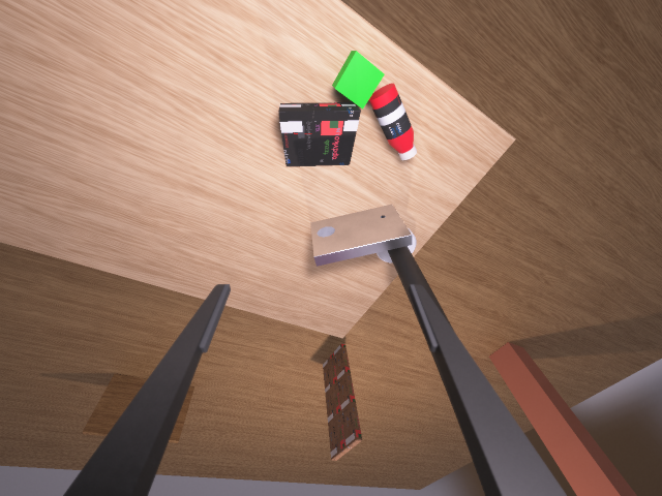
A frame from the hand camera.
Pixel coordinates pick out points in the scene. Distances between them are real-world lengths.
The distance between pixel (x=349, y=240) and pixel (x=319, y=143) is 171 mm.
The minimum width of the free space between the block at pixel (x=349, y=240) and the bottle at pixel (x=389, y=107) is 98 mm.
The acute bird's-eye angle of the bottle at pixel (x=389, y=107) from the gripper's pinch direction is 57 degrees.
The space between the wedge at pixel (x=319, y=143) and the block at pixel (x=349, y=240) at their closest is 100 mm.
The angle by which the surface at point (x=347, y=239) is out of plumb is 0 degrees.
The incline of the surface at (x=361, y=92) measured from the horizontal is 0 degrees.
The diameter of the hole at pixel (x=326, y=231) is 35 mm.
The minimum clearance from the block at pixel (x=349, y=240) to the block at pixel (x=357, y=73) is 196 mm.
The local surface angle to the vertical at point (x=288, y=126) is 55 degrees.
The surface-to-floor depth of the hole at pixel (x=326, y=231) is 13 mm.
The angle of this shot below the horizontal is 54 degrees.
